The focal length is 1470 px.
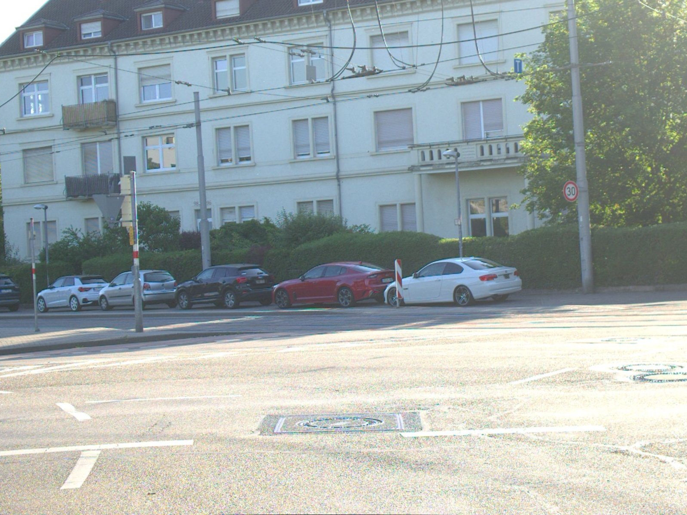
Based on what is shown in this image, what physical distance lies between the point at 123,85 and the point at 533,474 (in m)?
68.3

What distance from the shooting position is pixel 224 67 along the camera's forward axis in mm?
72810

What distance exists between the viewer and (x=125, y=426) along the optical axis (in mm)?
12128

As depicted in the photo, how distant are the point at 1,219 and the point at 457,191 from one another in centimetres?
2134

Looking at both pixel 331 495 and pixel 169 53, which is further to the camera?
pixel 169 53

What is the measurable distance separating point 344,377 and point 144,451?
5.60 metres

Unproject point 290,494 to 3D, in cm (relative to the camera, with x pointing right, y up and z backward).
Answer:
(-32, -141, -881)

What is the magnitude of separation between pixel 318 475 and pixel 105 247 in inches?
2308

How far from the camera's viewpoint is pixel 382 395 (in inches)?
555

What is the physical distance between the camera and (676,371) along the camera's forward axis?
597 inches

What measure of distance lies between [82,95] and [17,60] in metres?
4.63

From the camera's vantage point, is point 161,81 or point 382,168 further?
point 161,81

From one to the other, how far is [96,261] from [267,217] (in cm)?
1137

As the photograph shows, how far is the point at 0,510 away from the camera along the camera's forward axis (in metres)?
8.70

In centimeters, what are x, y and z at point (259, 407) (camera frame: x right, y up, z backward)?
(-75, -135, -1323)

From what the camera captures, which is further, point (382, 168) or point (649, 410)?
point (382, 168)

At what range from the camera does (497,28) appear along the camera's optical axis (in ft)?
216

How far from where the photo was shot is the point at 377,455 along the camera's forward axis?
10209 millimetres

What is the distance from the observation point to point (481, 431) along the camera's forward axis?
11.4m

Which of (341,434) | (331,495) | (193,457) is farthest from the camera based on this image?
(341,434)

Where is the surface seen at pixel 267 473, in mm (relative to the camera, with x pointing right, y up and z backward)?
(-496, -1404, -9642)

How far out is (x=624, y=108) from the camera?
148 ft

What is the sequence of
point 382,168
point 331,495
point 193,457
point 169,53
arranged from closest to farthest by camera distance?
point 331,495, point 193,457, point 382,168, point 169,53
